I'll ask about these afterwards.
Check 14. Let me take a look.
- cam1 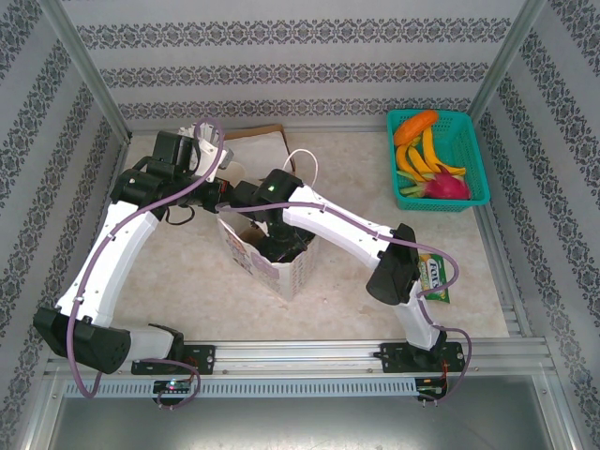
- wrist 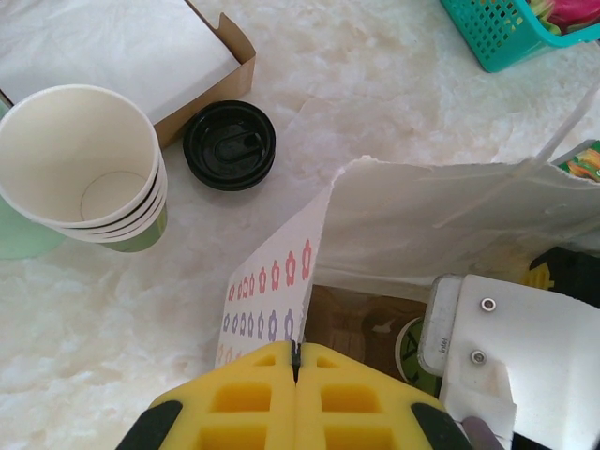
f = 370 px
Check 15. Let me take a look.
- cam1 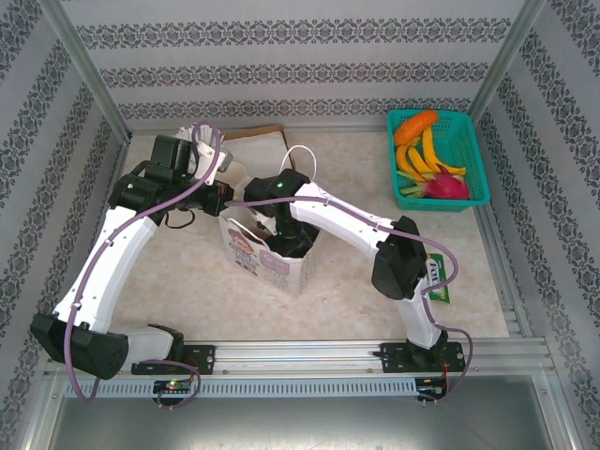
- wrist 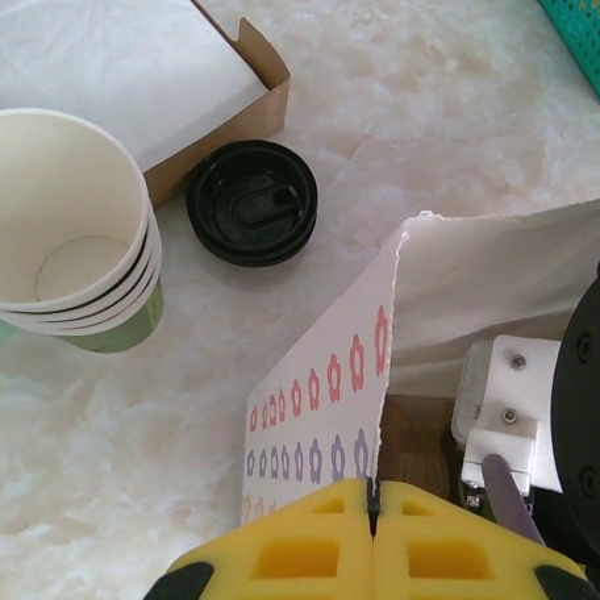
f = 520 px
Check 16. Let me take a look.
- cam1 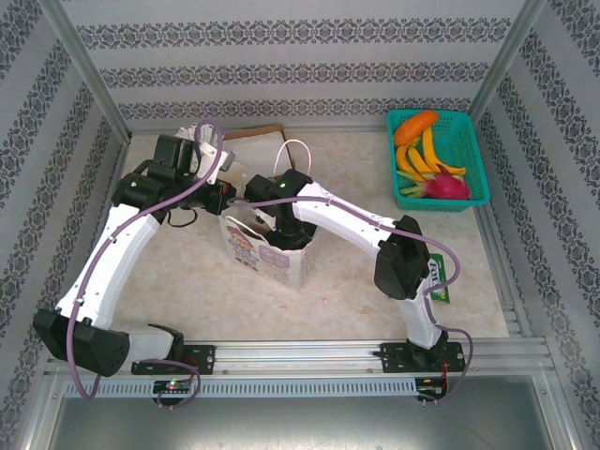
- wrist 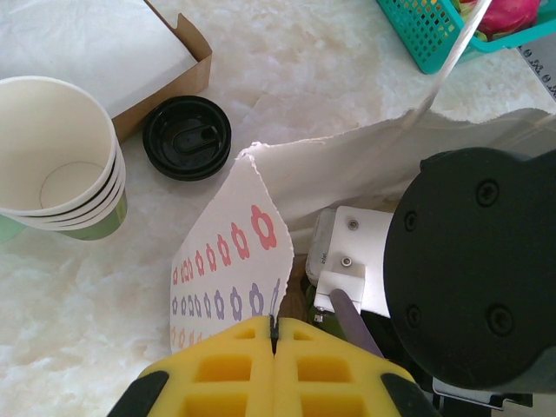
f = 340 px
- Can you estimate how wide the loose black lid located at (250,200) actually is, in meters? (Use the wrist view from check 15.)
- 0.090 m
